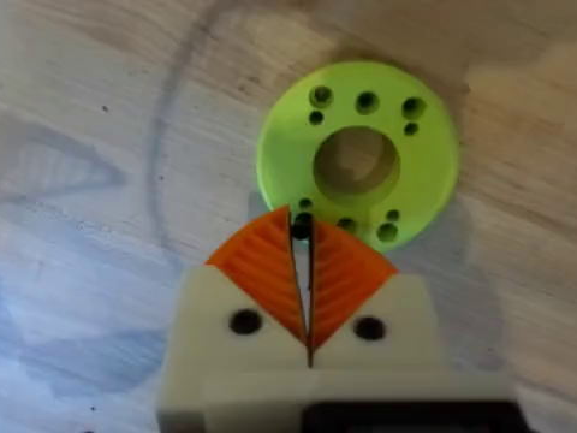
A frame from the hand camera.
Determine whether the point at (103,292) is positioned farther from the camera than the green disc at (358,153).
Yes.
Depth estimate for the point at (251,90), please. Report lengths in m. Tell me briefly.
0.200 metres from the camera.
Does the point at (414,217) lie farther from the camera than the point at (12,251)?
No.
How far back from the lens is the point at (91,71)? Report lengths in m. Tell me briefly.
About 0.203 metres from the camera.
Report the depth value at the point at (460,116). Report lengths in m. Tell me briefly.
That's 0.196 metres.
